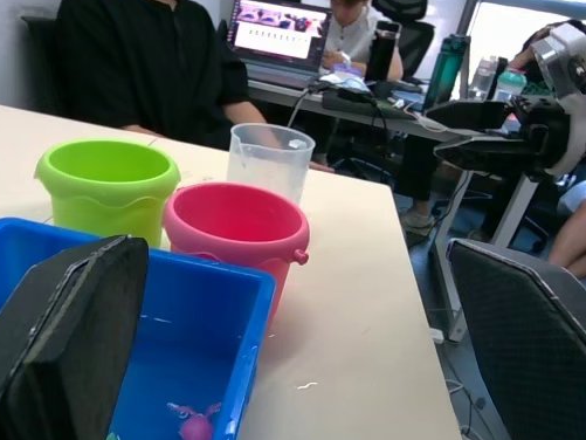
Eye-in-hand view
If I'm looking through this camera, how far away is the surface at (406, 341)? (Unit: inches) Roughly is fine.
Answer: 16 inches
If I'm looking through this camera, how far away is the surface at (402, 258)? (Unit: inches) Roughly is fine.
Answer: 19 inches
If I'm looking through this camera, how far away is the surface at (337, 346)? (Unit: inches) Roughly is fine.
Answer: 15 inches
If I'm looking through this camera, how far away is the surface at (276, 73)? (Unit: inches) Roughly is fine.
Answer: 55 inches
